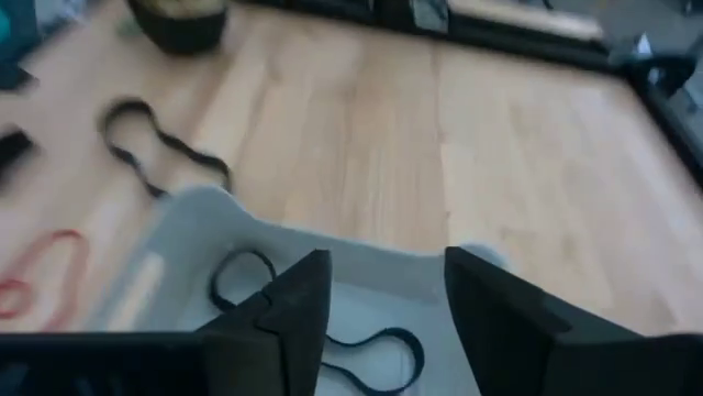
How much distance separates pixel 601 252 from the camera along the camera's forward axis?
0.319 m

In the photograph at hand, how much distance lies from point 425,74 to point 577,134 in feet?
0.639

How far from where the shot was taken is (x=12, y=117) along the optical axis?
11.84 inches

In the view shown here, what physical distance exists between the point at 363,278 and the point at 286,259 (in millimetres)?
53

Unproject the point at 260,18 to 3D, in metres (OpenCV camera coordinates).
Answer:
(-0.120, -0.236, 0.461)

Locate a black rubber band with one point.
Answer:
(375, 350)

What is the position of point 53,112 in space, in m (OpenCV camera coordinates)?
(-0.265, -0.077, 0.311)

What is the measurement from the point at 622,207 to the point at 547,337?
0.389m

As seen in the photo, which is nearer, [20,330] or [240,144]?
[20,330]

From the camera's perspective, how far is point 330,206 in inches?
11.82

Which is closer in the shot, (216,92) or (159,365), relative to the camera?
(159,365)

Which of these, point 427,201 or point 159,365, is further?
point 427,201

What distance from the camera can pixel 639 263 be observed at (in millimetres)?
319

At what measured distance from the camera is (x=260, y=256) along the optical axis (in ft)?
0.772

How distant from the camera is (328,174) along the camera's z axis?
0.322 metres

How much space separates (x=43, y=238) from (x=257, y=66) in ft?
0.844

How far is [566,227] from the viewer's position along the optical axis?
330 millimetres

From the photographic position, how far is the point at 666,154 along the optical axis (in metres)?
0.428

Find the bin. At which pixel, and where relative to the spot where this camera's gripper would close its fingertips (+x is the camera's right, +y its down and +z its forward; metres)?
(180, 238), offset (-0.106, 0.003, 0.088)
